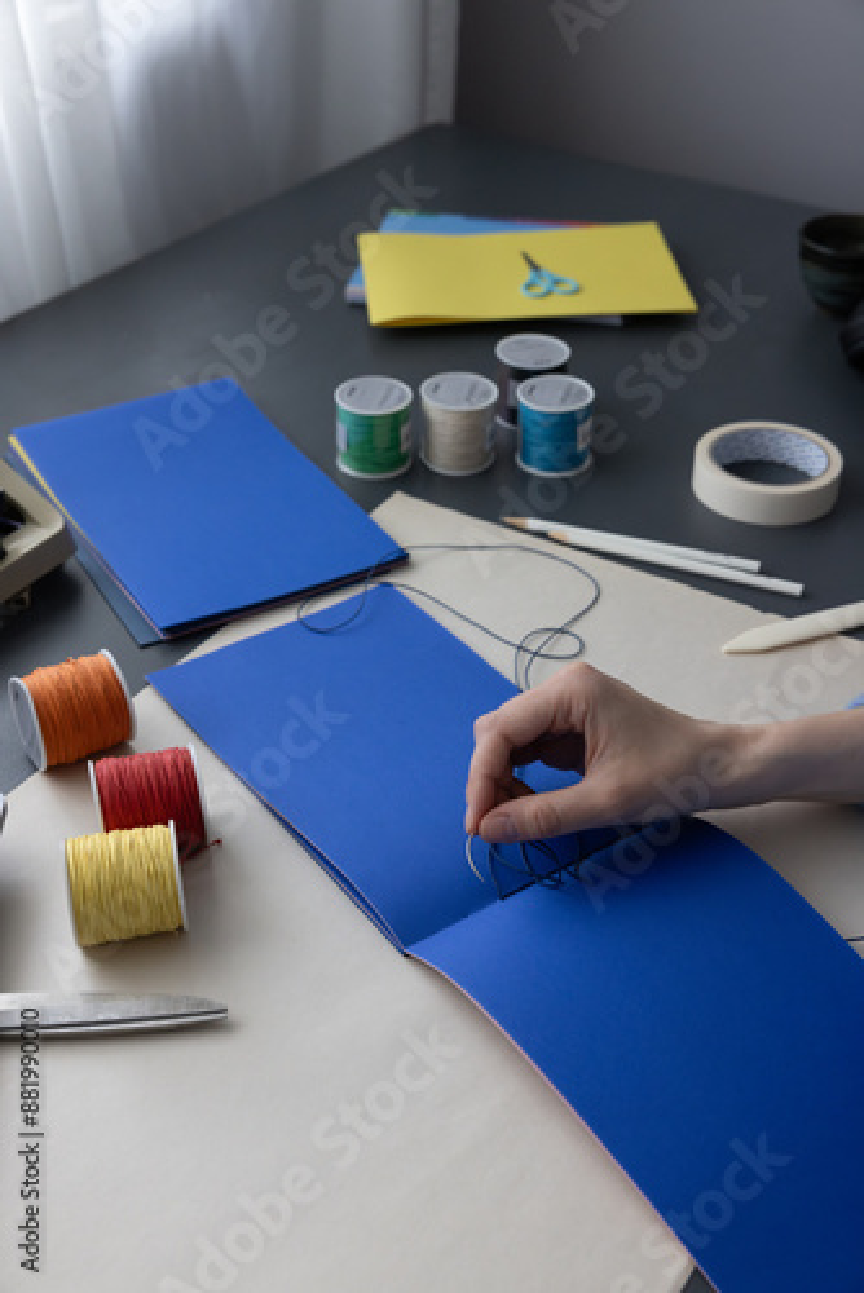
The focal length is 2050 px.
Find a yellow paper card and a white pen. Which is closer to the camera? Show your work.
Yellow paper card: at (505, 272), depth ≈ 130.0 cm
White pen: at (629, 544), depth ≈ 108.4 cm
Comparison: 108.4 < 130.0
Answer: white pen
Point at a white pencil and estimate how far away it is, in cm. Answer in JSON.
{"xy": [681, 565], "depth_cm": 107.3}
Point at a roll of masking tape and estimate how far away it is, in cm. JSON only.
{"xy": [777, 453], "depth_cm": 114.2}
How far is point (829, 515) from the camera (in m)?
1.111
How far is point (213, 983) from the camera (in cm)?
86.1
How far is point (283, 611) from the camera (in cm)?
104.2
